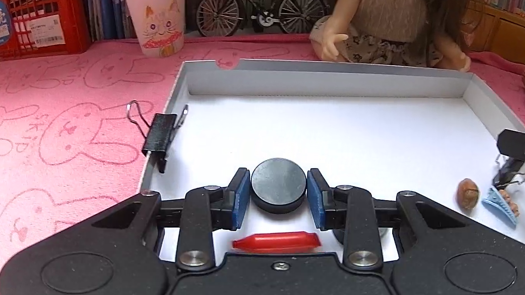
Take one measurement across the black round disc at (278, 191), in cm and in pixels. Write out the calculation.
Real span ≈ 3.3 cm
Edge pixels: (278, 157), (278, 214)
Span in pixels = 214 − 157 = 57 px
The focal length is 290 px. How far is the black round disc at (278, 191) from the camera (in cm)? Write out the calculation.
Distance from the camera = focal length × real span / span in pixels = 290 × 3.3 / 57 = 16.8 cm
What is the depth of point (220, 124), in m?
0.219
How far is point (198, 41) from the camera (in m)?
0.344
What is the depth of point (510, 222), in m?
0.155
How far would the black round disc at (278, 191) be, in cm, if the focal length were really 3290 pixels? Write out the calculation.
Distance from the camera = focal length × real span / span in pixels = 3290 × 3.3 / 57 = 190.5 cm
